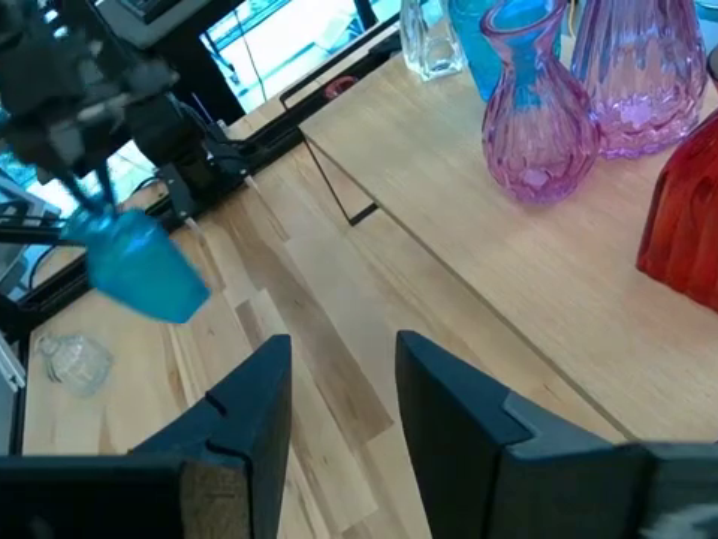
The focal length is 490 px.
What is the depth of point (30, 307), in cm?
75.3
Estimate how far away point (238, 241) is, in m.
0.651
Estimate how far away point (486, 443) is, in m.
0.063
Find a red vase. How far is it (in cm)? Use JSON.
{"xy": [702, 253], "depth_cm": 19.9}
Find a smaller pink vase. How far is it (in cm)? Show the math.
Pixel: (539, 129)
Opposite edges: (489, 102), (587, 101)
Apparent span = √((587 − 489)² + (102 − 101)²) = 98 px
True span ≈ 4.8 cm
Depth = focal length × true span / apparent span = 490 × 4.8 / 98 = 24.0 cm
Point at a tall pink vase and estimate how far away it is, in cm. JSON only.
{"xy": [639, 72], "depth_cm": 25.0}
